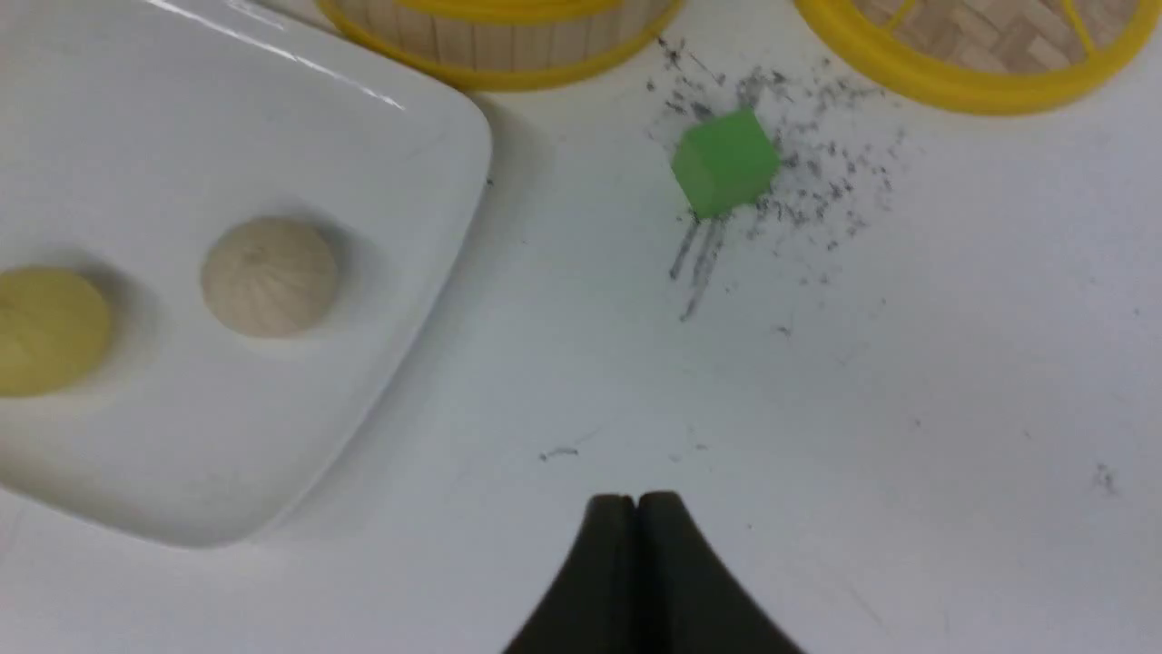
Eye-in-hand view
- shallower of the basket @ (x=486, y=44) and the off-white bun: the off-white bun
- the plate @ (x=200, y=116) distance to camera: 385 millimeters
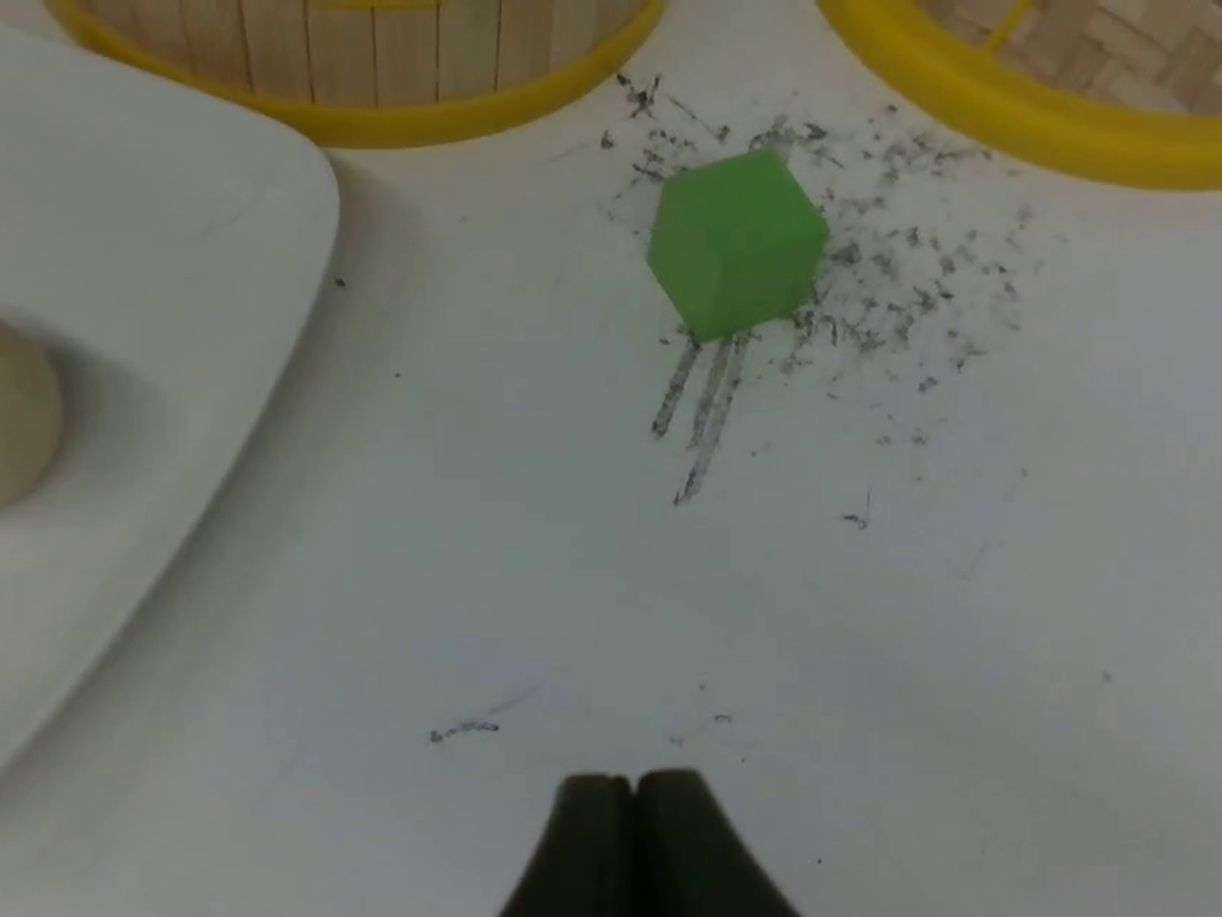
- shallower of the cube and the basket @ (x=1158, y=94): the cube
